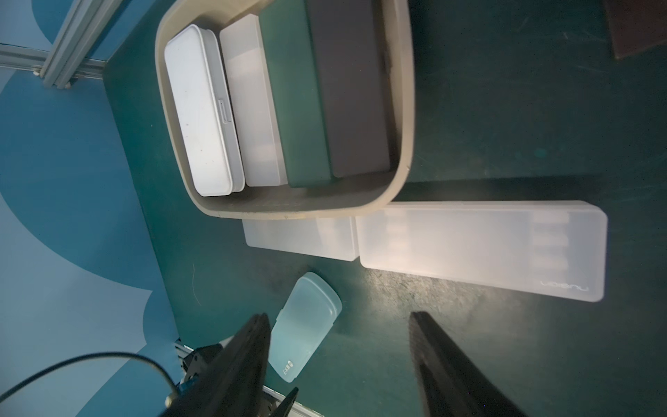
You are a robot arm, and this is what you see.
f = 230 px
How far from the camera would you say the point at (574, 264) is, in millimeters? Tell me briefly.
About 175 mm.
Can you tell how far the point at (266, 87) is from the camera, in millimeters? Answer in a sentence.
That's 281 mm.
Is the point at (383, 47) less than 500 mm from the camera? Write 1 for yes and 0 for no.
1
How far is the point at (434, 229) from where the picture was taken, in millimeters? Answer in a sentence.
It's 222 mm away.
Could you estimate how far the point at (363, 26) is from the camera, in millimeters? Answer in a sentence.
The camera is 208 mm from the point at (363, 26).
